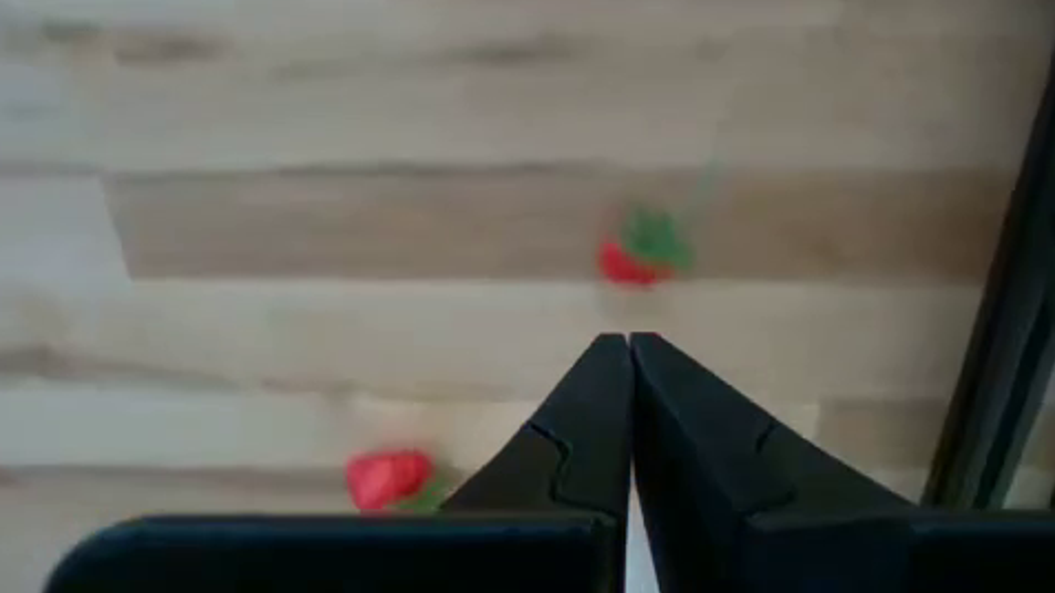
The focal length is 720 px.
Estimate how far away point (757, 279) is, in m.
0.258
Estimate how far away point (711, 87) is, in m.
0.227
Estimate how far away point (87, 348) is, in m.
0.270
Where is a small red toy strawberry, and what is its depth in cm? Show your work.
Position in the image: (385, 474)
Edges: (348, 487), (432, 466)
Size in pixels = √((432 − 348)² + (487 − 466)²) = 87 px
Actual size ≈ 3.3 cm
Distance from the camera = focal length × actual size ÷ size in pixels = 720 × 3.3 ÷ 87 = 27.3 cm
